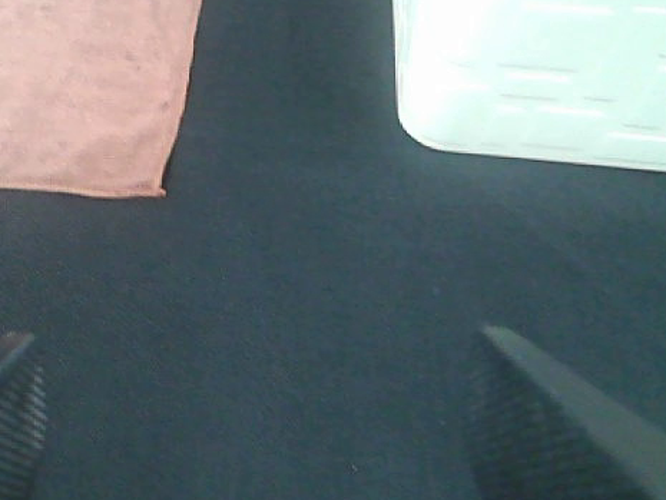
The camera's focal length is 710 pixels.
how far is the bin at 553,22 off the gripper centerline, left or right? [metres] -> 0.158 metres right
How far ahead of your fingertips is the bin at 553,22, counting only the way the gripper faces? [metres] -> 0.268 metres
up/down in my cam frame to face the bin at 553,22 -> up
